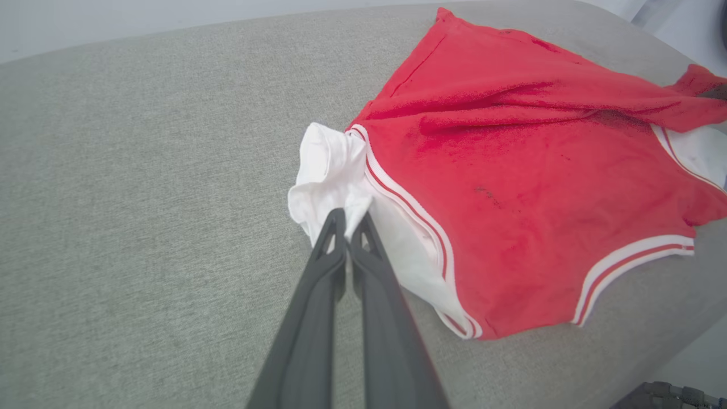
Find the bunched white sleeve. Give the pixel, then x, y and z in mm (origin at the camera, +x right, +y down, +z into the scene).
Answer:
(330, 171), at (-17, -13, 148)

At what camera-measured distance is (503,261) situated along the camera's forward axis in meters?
0.181

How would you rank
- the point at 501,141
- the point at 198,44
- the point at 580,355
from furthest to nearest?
the point at 198,44
the point at 501,141
the point at 580,355

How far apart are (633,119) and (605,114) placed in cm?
3.4

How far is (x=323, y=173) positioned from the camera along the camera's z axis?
148mm

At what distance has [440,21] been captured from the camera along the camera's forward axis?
0.343m

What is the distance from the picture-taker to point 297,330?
0.060 meters

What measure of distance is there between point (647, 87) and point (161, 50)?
0.513 meters

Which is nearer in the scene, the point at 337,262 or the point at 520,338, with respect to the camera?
the point at 337,262

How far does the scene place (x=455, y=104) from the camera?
0.245 meters

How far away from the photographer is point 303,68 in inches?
11.01

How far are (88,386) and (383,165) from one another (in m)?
0.215

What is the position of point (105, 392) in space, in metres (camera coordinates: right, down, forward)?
(-0.132, 0.101, 0.133)

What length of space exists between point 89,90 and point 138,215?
6.78 inches

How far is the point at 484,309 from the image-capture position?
0.162 metres

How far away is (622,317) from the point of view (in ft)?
0.591

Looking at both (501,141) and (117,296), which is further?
(501,141)

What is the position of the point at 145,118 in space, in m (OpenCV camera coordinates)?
(-0.182, -0.066, 0.228)
